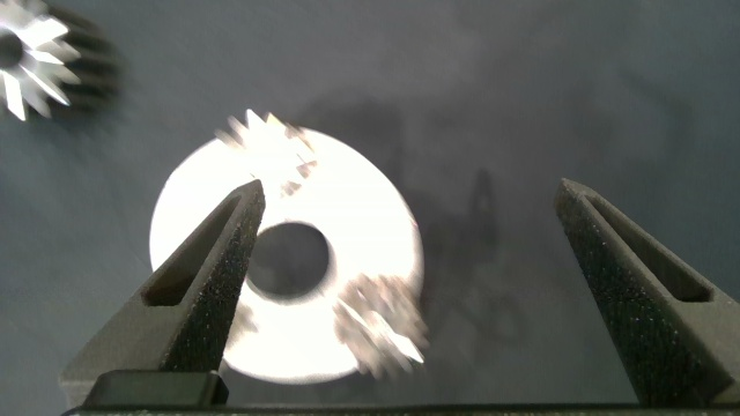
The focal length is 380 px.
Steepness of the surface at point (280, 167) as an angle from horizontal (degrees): 3
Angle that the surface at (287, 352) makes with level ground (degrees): 3
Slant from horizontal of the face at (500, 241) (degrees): 0
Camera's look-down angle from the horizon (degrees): 78
